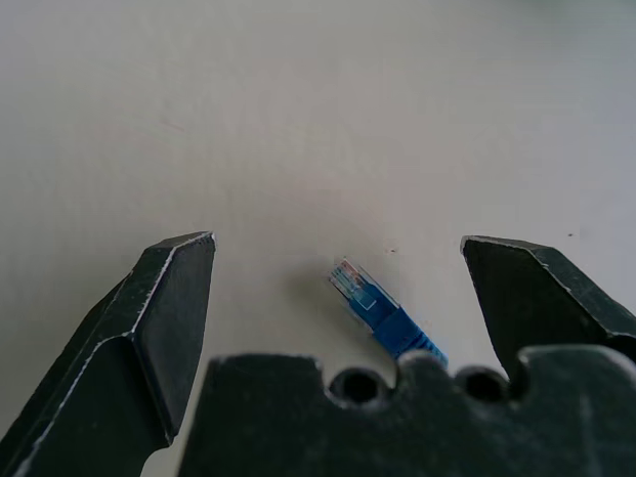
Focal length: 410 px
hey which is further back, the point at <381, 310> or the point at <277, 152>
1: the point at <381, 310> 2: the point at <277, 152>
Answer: 2
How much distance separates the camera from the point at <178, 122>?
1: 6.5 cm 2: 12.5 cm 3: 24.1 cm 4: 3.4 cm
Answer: 2
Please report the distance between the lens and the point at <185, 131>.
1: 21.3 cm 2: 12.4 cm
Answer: 2
